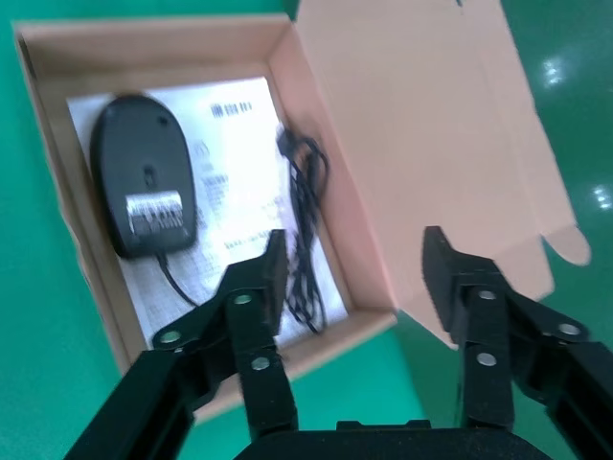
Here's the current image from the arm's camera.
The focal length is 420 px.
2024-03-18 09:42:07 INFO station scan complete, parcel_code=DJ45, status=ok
[request] What's the length of the vector from the mouse located at (142,172) to point (257,106)?
[reply] around 11.3 cm
[request] What is the distance between the camera and the mouse located at (142,172)?
[reply] around 27.0 cm
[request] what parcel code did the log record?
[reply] the log recorded parcel code DJ45.
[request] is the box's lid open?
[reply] yes, the lid is flipped open to the right.
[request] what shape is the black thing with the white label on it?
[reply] a rounded oval
[request] Depth comparison between point (145,130) and point (257,106): which is farther?
[reply] point (257,106)
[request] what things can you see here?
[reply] an open cardboard box, a computer mouse, a bundled black cord, a printed paper, black gripper fingers, a green surface
